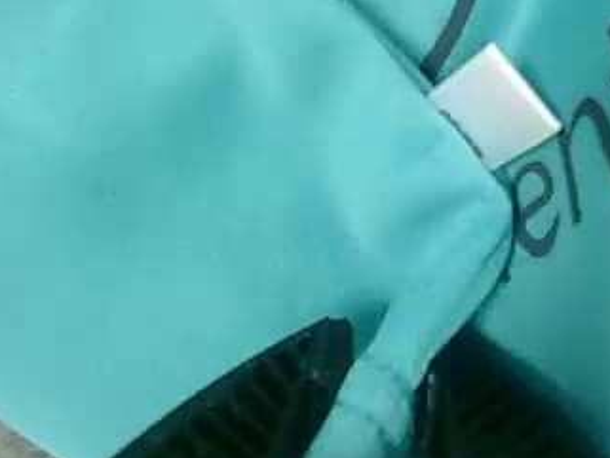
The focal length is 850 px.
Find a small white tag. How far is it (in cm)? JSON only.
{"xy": [495, 101], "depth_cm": 12.1}
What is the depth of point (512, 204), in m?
0.125
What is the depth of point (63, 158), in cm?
12.2
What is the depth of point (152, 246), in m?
0.128
